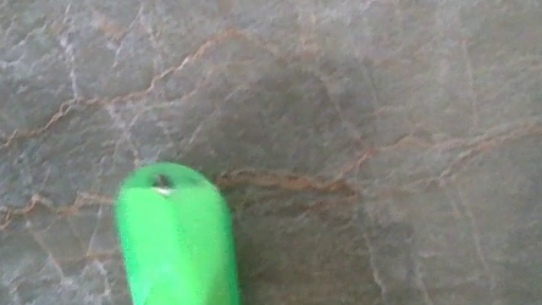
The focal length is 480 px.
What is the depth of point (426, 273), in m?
0.088
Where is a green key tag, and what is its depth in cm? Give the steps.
Pixel: (173, 221)
Edges: (129, 286), (236, 273)
Size in pixels = √((236 − 129)² + (286 − 273)²) = 108 px
Physical size ≈ 2.0 cm
Depth = focal length × physical size ÷ size in pixels = 480 × 2.0 ÷ 108 = 8.9 cm
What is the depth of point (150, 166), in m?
0.087
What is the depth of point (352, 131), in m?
0.087
